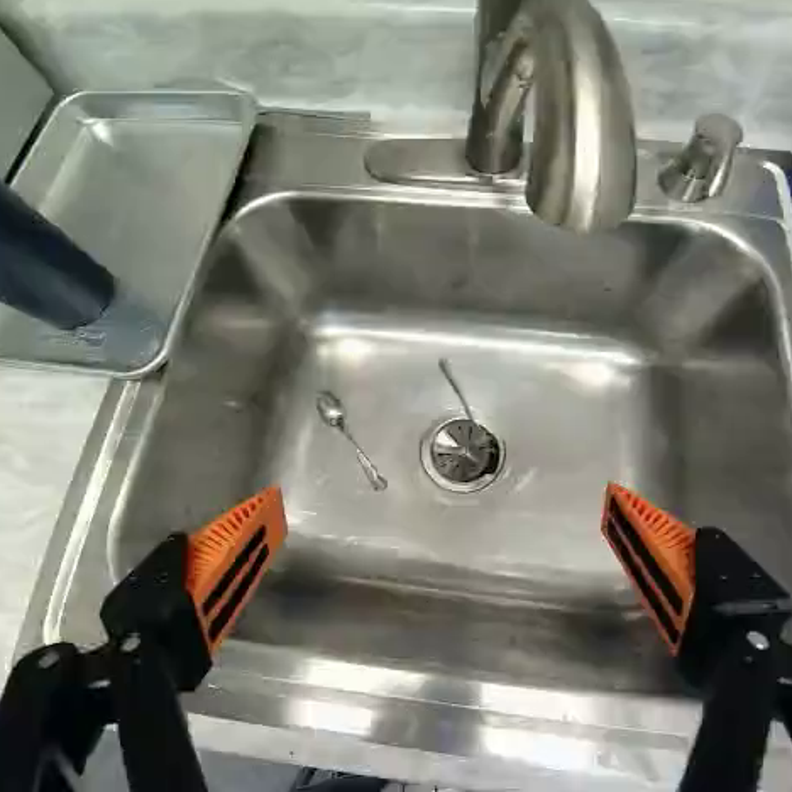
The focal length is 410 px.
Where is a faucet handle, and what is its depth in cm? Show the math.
Position in the image: (704, 156)
Edge pixels: (685, 147), (726, 177)
Apparent size = √((726 − 685)² + (177 − 147)²) = 51 px
Real size ≈ 4.6 cm
Distance = focal length × real size / apparent size = 410 × 4.6 / 51 = 37.0 cm
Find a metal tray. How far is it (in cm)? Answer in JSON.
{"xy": [144, 156], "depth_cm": 43.2}
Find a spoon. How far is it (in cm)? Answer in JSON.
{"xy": [335, 413], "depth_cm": 54.7}
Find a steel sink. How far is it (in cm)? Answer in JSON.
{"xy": [561, 386], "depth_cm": 55.7}
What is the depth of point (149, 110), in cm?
44.1
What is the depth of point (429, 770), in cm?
25.8
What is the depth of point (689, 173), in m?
0.379
